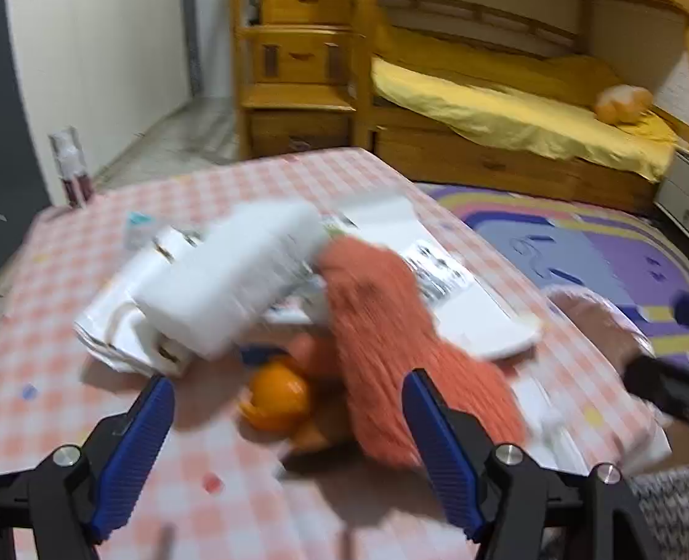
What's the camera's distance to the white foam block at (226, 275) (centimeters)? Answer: 17.3 cm
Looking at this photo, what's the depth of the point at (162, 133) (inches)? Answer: 71.3 in
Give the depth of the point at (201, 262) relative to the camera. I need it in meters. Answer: 0.185 m
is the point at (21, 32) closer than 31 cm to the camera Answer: no
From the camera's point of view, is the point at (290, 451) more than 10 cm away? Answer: yes
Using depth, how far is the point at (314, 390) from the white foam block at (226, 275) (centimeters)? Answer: 7.1 cm
